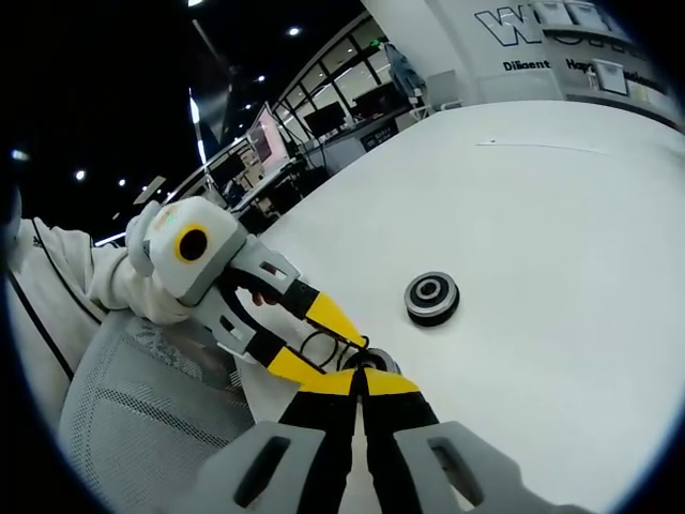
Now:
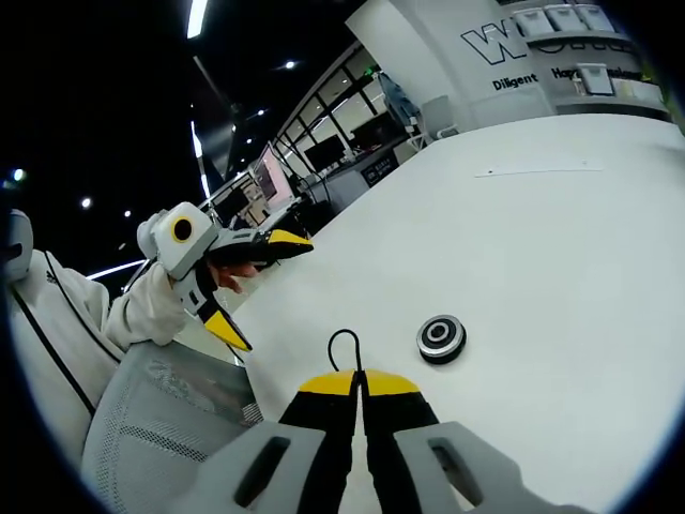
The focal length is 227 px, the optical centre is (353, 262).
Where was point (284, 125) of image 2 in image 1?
[285, 91]
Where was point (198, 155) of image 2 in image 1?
[195, 121]
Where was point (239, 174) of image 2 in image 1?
[236, 139]
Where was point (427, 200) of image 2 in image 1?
[425, 164]
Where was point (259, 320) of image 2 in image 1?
hidden
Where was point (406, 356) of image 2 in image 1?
[392, 316]
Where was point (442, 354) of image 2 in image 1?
[432, 314]
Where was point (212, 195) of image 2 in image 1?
[208, 161]
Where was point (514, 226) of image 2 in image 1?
[514, 193]
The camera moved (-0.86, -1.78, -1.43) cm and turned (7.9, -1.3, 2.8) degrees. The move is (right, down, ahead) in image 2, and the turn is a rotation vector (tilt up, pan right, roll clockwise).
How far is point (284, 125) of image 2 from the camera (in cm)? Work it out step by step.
Same point in image 1: (285, 91)
Lens distortion: too large to triangulate
Estimated depth ≈ 426.2 cm
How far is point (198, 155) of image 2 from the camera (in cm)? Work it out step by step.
Same point in image 1: (195, 121)
Lens distortion: too large to triangulate
Estimated depth ≈ 284.3 cm
